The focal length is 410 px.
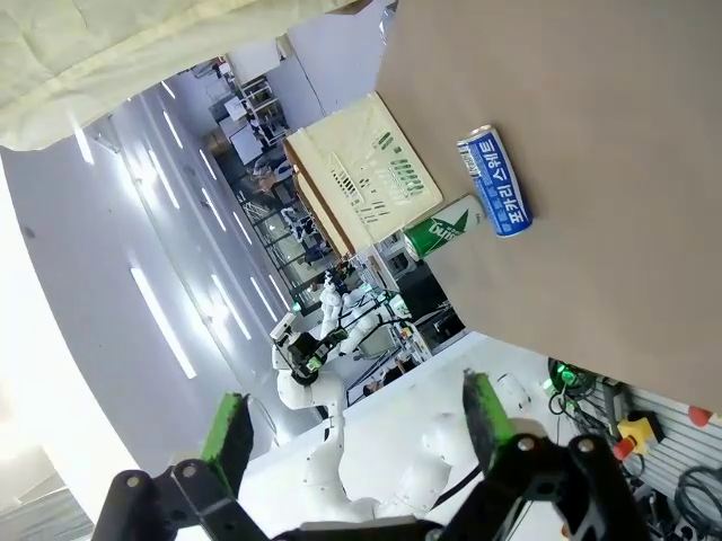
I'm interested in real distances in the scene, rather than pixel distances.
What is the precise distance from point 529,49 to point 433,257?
745 millimetres

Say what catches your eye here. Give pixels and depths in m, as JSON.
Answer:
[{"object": "basket", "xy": [361, 169], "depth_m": 0.722}, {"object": "blue can", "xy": [496, 182], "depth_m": 0.457}, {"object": "green can", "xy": [446, 229], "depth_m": 0.601}]

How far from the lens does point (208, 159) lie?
5610 millimetres

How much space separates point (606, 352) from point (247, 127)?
19.740 ft

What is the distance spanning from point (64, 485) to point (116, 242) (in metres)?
2.076

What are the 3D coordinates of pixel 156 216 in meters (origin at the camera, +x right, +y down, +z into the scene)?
(-2.406, -0.730, 4.288)

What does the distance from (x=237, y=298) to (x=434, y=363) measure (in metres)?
4.004

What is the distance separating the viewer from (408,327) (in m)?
3.208

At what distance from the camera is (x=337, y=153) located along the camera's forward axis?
2.342 ft

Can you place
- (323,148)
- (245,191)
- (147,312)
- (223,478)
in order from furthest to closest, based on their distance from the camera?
(245,191) → (147,312) → (323,148) → (223,478)

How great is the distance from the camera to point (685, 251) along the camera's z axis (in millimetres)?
266

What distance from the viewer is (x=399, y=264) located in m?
4.103

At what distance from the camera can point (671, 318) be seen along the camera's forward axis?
0.318 meters

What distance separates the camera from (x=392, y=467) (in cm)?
177.4

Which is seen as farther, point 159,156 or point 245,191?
point 245,191

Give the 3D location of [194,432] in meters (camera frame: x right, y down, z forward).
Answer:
(-1.311, 1.213, 2.839)

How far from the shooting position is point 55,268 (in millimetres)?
2084

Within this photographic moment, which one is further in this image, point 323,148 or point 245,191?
point 245,191
